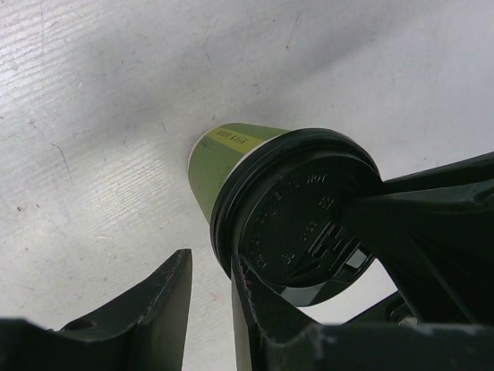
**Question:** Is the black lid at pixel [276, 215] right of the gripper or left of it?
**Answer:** My answer: right.

